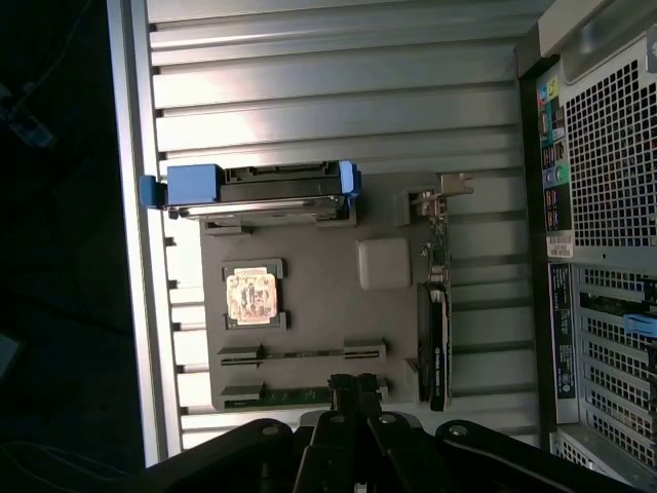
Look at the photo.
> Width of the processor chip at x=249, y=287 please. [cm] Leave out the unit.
4
